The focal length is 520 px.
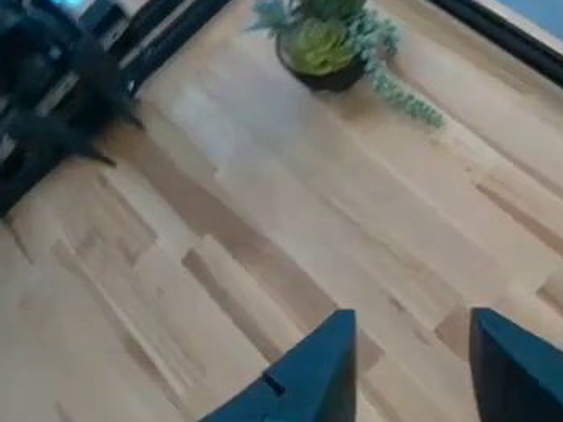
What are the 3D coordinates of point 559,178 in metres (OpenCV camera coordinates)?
(0.268, -0.033, 0.471)

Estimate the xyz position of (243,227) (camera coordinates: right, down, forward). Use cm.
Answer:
(-3.8, 1.9, 57.5)

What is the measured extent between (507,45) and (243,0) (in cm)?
33.7

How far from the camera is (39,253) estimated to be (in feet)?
2.164

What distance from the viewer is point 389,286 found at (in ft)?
1.624

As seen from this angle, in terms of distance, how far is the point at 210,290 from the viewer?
56.3 centimetres

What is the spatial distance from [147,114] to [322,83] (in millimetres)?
237

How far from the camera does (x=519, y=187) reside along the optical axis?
48.2 centimetres

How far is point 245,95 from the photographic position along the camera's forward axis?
63.7 centimetres

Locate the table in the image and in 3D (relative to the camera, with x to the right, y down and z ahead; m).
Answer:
(413,386), at (0.120, 0.160, 0.456)

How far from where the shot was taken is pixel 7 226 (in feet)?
2.270

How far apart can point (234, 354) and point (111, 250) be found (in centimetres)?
19.8

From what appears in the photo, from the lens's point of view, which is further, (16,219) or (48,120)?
(16,219)

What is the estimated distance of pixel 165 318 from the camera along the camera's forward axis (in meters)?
0.570

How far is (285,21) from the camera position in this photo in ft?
1.766

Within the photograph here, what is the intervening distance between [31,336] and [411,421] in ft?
1.411

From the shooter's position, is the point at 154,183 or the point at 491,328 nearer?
the point at 491,328

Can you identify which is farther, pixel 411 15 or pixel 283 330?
pixel 411 15
